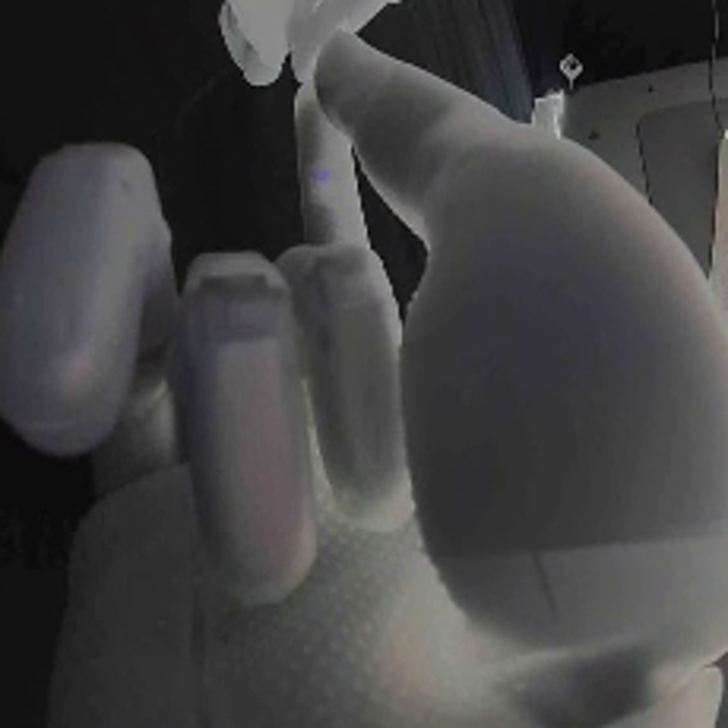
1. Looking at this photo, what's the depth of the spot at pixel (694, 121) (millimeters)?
1689
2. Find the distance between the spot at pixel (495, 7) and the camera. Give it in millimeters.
1802
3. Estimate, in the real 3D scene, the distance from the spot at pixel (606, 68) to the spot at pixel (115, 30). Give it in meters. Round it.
2.87
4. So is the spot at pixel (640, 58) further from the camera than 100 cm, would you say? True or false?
True.
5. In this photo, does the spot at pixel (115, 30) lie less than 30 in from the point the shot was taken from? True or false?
True.
